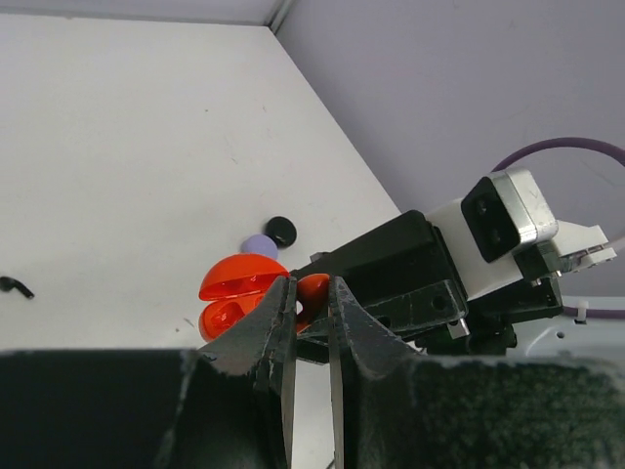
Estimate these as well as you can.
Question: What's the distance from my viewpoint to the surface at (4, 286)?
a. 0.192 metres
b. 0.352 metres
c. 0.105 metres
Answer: b

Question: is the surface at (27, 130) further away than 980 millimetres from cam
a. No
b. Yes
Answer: a

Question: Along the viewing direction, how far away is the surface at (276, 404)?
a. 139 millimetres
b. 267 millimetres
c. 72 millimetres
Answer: c

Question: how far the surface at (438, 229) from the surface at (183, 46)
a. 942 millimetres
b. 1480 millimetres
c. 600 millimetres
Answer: c

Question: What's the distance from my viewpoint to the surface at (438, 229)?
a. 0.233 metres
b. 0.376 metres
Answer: a

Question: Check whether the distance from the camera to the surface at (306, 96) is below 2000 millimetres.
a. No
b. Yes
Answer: b

